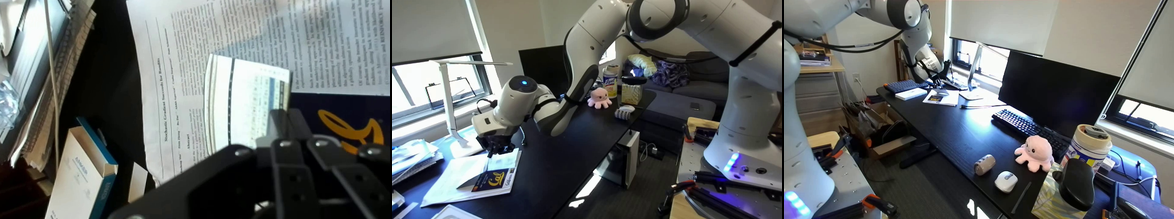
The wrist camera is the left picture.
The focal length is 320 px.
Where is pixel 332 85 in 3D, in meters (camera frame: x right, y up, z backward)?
(0.102, 0.018, -0.227)

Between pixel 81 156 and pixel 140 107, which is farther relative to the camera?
pixel 81 156

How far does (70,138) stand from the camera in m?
0.452

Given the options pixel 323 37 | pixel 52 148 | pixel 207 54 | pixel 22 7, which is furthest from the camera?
pixel 52 148

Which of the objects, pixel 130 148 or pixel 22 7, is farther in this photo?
pixel 22 7

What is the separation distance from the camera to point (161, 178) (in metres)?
0.372

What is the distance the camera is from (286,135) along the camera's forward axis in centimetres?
13.7

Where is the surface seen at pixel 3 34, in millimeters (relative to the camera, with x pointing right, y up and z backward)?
(-275, 109, -492)

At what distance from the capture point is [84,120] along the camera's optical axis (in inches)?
17.59

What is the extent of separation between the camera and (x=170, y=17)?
1.065 feet

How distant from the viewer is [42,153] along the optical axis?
20.42 inches

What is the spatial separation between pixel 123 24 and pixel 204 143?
0.568 feet

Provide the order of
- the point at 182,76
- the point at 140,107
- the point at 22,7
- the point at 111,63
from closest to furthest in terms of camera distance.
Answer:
the point at 182,76, the point at 140,107, the point at 111,63, the point at 22,7

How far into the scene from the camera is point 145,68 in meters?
0.365

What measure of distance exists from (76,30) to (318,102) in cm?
31.3

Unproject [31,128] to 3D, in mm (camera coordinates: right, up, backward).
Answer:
(-230, -27, -482)

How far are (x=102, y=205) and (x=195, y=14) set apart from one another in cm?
27.8

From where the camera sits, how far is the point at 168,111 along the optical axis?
34.9 centimetres

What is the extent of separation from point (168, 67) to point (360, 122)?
0.199 metres

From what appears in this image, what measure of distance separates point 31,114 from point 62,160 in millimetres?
76

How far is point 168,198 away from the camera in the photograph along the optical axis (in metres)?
0.097

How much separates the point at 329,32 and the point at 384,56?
42 mm

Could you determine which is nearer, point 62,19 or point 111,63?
point 62,19
